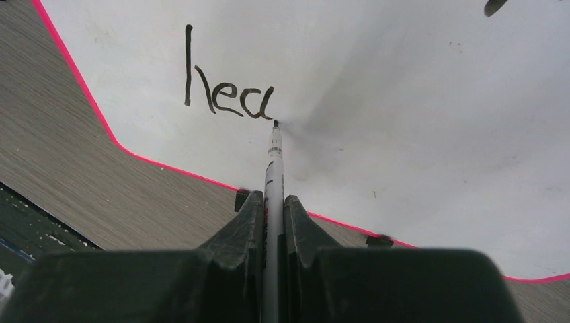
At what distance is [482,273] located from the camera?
33mm

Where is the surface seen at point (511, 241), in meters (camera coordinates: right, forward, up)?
(0.182, 0.227, -0.060)

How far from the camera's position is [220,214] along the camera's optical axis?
1.054 ft

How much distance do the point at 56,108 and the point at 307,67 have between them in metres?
0.31

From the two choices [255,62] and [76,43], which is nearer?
[255,62]

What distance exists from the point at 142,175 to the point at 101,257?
0.31 m

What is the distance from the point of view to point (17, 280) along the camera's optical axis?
35.2 centimetres

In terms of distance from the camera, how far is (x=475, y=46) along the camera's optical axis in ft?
0.37

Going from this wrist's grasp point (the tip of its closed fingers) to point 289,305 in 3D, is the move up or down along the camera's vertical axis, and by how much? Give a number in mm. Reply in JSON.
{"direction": "down", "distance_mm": 22}

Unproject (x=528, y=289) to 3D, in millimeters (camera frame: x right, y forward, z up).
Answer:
(268, 311, -134)

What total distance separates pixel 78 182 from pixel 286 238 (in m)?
0.33

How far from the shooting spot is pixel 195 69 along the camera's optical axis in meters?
0.17

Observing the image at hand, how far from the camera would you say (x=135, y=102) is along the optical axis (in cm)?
21.2

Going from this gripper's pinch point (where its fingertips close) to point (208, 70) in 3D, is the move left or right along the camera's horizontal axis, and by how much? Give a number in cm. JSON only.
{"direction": "left", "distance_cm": 3.9}

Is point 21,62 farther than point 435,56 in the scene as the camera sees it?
Yes

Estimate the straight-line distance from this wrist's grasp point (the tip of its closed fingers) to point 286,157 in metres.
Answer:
0.07

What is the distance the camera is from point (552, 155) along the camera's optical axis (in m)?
0.15

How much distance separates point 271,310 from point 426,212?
187mm

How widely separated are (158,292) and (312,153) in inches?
7.04

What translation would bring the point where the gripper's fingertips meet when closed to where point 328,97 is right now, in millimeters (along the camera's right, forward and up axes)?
(28, 8, 54)

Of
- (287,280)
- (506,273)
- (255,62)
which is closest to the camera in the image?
(287,280)

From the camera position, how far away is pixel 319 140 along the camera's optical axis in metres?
0.19

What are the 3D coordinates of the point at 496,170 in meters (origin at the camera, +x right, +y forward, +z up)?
(0.126, 0.168, -0.003)

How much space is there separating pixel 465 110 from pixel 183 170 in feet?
0.78

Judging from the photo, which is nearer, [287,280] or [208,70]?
[287,280]

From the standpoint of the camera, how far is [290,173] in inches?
9.31

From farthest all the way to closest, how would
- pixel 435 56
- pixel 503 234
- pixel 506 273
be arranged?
pixel 506 273 → pixel 503 234 → pixel 435 56
